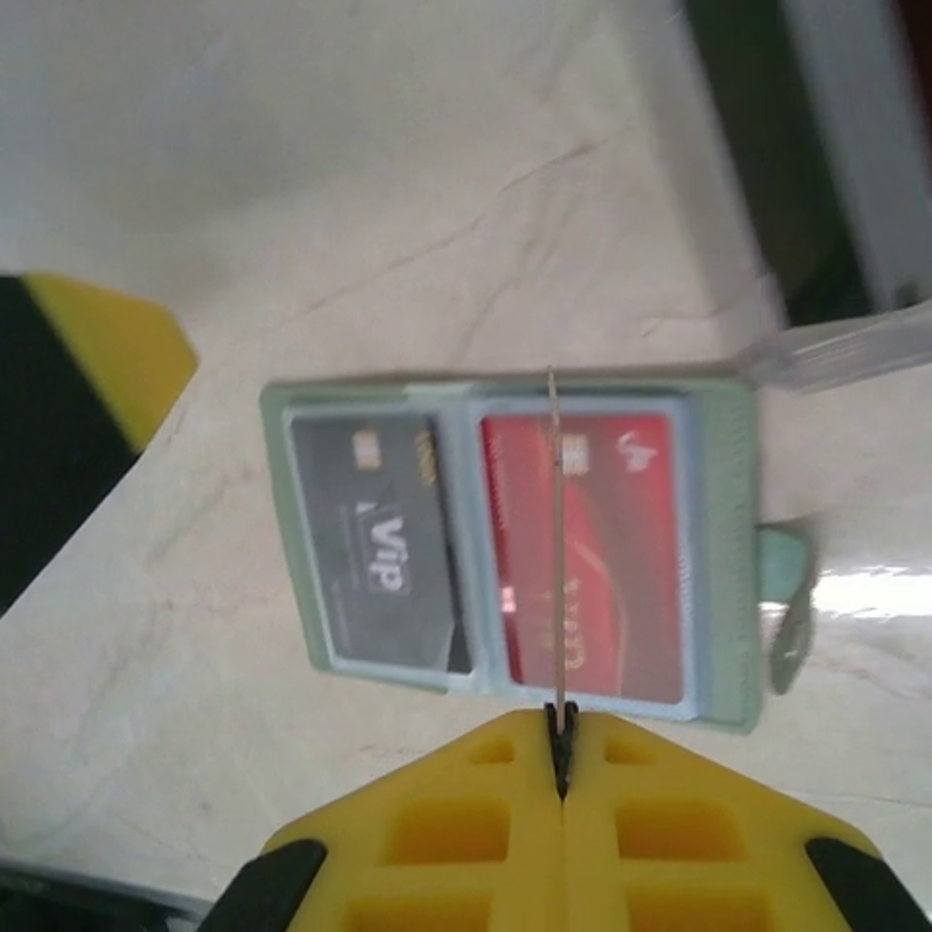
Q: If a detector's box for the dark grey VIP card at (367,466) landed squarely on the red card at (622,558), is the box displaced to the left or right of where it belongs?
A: Right.
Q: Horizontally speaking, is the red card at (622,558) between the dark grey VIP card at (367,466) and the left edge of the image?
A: No.
